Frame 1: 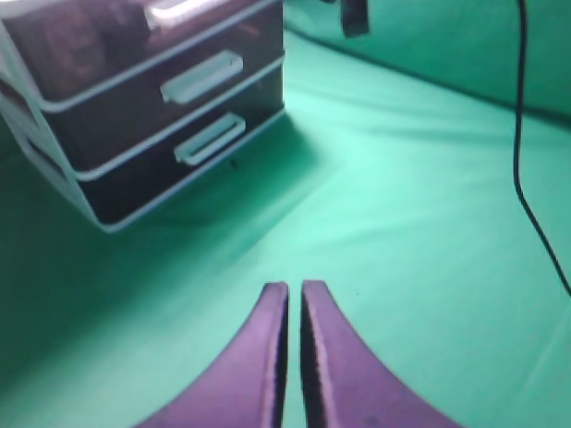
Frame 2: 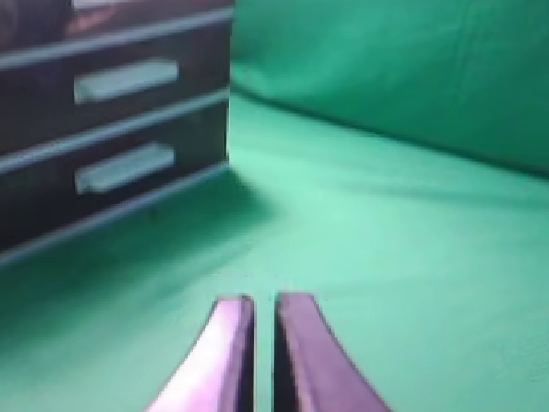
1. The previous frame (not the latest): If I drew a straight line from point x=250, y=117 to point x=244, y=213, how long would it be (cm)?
16.1
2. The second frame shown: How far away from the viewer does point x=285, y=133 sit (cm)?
98.1
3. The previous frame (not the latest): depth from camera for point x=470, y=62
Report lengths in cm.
70.3
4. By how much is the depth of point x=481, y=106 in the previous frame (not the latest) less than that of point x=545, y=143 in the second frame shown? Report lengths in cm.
12.2
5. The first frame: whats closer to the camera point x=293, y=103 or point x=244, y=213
point x=244, y=213
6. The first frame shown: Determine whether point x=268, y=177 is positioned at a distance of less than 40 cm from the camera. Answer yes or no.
No
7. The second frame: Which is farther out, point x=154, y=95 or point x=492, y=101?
point x=492, y=101
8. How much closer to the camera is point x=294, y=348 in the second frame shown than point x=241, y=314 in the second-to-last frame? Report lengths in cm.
41.4
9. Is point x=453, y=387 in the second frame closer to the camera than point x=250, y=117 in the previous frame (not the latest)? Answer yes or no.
Yes
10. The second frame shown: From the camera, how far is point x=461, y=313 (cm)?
63.9
